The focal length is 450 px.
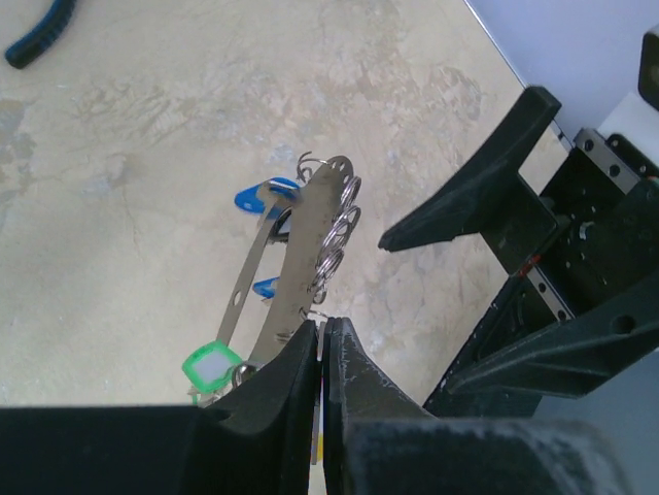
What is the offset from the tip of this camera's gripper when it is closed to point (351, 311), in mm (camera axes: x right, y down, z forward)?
(22, 38, 287)

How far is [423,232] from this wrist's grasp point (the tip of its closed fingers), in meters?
0.131

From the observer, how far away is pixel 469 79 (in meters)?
0.549

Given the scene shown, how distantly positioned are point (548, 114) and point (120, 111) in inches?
12.79

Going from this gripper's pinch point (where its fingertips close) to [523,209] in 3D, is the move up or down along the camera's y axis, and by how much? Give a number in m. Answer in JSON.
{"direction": "up", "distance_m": 0.047}

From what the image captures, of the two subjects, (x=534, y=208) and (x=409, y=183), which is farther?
(x=409, y=183)

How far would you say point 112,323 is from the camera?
0.349 m

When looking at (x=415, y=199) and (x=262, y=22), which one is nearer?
(x=262, y=22)

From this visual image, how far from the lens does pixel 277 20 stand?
1.465 ft

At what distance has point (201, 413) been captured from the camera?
0.034 metres

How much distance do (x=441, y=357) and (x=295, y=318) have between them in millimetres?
340

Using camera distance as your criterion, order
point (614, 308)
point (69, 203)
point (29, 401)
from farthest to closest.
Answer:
1. point (69, 203)
2. point (29, 401)
3. point (614, 308)

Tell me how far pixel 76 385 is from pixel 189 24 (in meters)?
0.319

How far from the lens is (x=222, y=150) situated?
0.405 meters

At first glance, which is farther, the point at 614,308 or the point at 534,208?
the point at 534,208

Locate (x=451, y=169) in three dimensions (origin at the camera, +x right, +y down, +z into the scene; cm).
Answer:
(14.4, -9.1, 51.6)

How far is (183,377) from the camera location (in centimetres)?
36.5

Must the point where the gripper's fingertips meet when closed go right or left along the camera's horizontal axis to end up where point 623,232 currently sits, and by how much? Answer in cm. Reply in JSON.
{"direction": "right", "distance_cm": 14.3}

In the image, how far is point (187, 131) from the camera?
1.294 ft

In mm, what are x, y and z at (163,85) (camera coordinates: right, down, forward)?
(-144, -141, 391)

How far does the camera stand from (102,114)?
367 mm

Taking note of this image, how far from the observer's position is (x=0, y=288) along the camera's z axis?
12.73 inches

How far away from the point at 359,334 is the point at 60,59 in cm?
34.7

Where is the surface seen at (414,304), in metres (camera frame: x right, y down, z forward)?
(0.091, 0.061, 0.468)

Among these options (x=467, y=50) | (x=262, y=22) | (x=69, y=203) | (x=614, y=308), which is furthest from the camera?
(x=467, y=50)

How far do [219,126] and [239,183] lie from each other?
54mm

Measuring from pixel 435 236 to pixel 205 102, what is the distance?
254 millimetres
